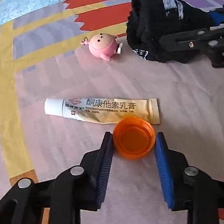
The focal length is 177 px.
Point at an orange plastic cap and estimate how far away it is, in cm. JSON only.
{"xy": [134, 138], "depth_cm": 12.7}
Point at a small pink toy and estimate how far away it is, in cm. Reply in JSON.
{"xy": [102, 47], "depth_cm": 17.1}
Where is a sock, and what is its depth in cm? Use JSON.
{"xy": [157, 26], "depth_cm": 15.0}
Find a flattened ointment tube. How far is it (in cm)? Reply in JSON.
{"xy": [100, 110], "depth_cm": 14.3}
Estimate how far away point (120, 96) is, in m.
0.158
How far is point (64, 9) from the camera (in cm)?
26.3
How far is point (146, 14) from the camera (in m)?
0.146
